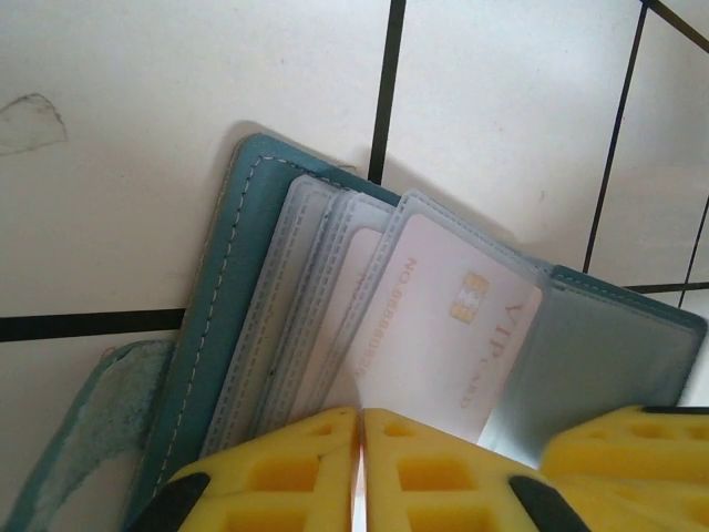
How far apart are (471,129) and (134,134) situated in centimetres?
7.8

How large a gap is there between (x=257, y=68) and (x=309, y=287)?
0.041m

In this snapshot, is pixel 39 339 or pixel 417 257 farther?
pixel 417 257

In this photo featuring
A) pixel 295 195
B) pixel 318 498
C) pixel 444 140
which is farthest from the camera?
pixel 444 140

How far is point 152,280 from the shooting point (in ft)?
0.251

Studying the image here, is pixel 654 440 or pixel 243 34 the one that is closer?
pixel 243 34

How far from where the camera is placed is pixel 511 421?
12.6cm

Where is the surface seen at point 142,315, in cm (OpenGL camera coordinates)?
(-3.7, -0.8, -7.7)

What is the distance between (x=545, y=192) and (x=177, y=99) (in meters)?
0.109

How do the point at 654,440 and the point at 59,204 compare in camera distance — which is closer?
the point at 59,204

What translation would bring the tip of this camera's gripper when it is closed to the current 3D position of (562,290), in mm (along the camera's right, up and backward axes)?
(58, 28, -30)

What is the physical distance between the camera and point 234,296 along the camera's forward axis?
8.0 centimetres

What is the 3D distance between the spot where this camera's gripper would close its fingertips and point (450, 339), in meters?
0.029

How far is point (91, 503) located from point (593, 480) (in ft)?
0.339

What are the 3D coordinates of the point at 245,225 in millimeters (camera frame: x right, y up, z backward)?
(-19, 8, -79)

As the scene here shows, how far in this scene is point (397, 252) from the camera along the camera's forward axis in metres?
0.089

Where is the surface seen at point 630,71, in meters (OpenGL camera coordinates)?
(0.094, 0.067, -0.147)

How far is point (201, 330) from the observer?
0.080 meters

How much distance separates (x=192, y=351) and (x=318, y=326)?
0.077 ft

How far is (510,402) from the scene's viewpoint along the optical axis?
0.406 ft

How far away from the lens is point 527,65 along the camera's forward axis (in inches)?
4.64

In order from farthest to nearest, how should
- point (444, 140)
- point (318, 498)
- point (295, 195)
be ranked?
point (444, 140), point (295, 195), point (318, 498)

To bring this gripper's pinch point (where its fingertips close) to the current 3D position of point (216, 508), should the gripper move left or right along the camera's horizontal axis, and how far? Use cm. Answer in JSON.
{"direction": "left", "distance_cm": 1.9}

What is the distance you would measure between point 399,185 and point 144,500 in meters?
0.083

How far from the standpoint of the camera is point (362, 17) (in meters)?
0.088

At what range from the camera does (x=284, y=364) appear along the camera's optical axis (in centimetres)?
8.4

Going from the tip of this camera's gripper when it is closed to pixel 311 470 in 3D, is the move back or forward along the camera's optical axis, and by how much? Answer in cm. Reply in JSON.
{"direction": "back", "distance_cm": 2.4}
